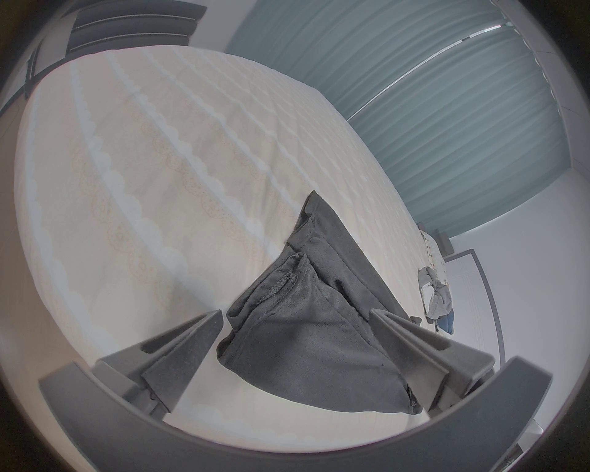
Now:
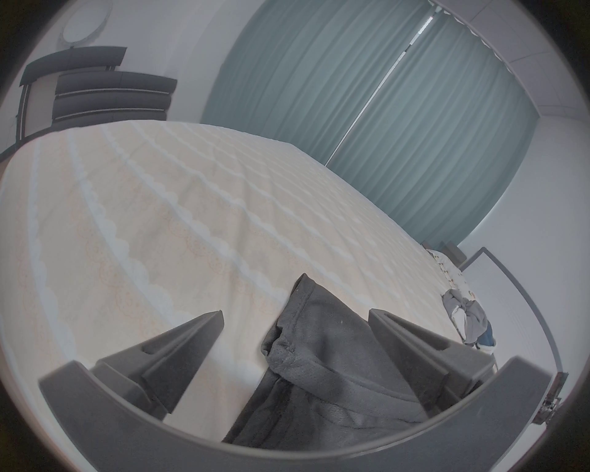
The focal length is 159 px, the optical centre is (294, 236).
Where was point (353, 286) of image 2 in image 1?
[347, 222]
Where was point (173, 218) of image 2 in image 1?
[223, 134]
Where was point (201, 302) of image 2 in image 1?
[245, 194]
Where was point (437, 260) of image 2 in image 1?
[426, 242]
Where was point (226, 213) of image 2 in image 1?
[261, 139]
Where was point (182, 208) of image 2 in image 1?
[228, 127]
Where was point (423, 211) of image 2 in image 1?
[428, 194]
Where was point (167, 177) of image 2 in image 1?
[213, 100]
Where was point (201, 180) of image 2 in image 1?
[241, 109]
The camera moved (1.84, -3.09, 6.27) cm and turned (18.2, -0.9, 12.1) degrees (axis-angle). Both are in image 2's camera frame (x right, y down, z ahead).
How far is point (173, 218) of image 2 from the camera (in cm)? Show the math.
Same point in image 1: (223, 134)
Lens distortion: too large to triangulate
Estimated depth ≈ 14.3 cm
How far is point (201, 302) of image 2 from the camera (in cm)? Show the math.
Same point in image 1: (245, 194)
Lens distortion: too large to triangulate
Estimated depth ≈ 10.7 cm
